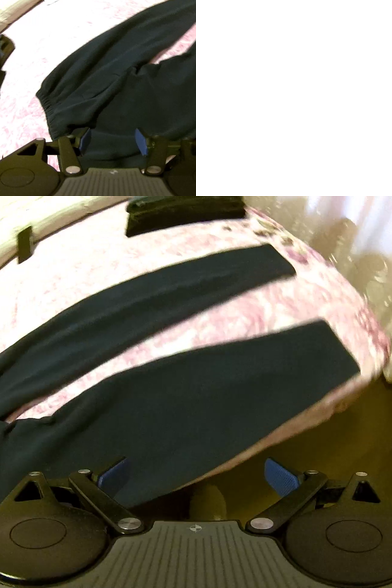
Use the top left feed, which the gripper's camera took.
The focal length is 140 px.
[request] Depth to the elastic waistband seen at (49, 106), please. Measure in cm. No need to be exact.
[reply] 34 centimetres.
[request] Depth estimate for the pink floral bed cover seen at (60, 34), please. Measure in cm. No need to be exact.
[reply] 47 centimetres.
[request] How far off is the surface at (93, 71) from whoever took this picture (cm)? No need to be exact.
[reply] 36 centimetres.
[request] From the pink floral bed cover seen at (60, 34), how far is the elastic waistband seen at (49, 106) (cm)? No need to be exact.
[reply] 29 centimetres.
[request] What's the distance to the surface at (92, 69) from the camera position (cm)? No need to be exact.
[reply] 36 centimetres.
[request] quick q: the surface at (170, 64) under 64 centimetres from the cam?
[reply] Yes.
